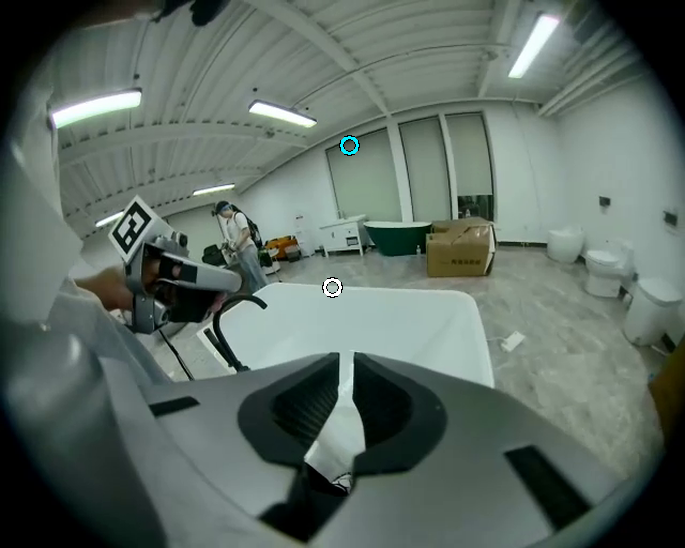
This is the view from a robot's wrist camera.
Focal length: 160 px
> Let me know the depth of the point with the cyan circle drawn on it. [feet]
10.7 feet
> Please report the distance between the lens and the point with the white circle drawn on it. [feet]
3.4 feet
